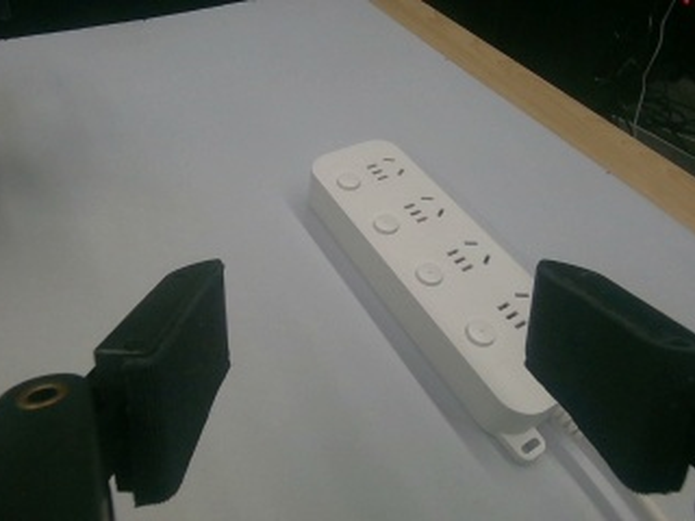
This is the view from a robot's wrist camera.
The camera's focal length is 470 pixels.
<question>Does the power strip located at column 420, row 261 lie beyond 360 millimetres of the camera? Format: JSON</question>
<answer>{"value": false}</answer>
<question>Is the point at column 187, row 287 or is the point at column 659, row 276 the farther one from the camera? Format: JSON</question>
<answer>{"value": "point at column 659, row 276"}</answer>
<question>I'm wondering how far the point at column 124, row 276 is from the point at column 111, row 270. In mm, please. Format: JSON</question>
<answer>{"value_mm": 10}</answer>
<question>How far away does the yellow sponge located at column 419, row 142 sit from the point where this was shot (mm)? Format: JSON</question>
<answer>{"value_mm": null}</answer>
